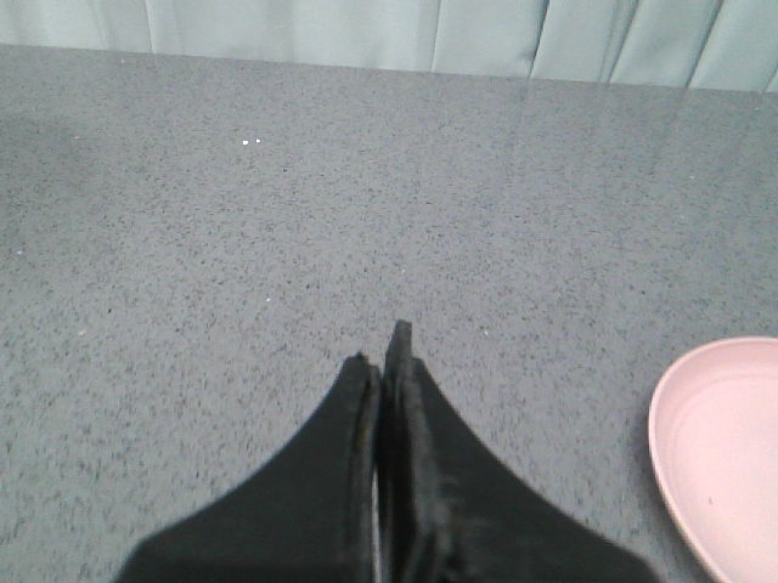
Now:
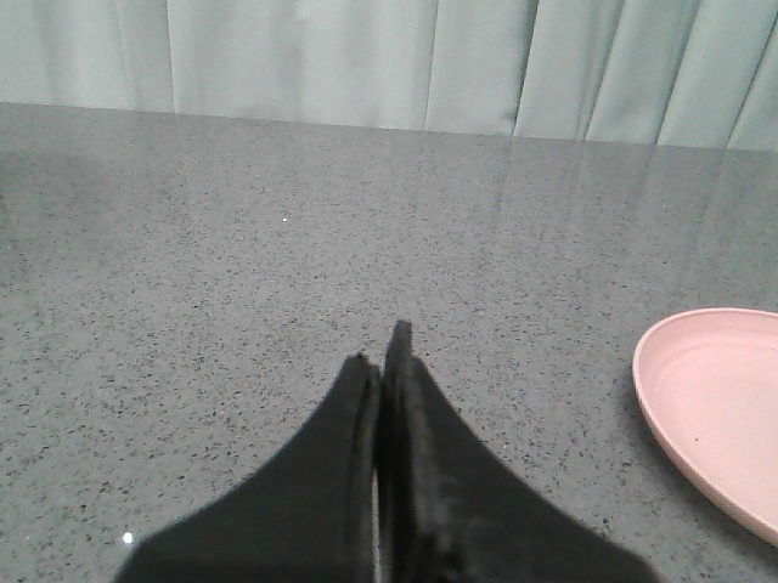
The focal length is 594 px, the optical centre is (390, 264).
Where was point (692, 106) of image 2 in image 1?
[733, 44]
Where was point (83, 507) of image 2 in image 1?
out of view
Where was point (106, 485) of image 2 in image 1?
[84, 573]
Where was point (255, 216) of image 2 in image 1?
[243, 201]
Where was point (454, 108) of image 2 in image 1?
[464, 47]
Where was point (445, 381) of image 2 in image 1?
hidden
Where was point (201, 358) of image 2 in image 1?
[183, 402]
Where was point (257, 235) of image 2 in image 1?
[244, 227]
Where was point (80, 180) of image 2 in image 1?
[50, 153]
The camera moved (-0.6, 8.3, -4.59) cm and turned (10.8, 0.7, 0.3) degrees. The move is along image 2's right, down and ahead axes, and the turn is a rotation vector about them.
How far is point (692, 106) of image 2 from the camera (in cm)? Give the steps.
Same point in image 1: (733, 44)
Lens distortion: small
Without the rotation = (733, 44) rotated by (-10.8, -0.7, -0.3) degrees = (706, 164)
Parallax in y = 164 - 106 = 58 px
Pixels from centre = 164 - 264 = -100 px
Depth = (focal length * move down - pixels from centre * move ahead) / parallax = (594 * 8.3 - (-100) * (-4.59)) / 58 = (4930.2 - 459) / 58 = 4471.2 / 58 = 77.1 cm
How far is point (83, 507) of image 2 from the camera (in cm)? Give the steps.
Same point in image 1: out of view, so can't triangulate
Estimated depth ~ 27.1 cm
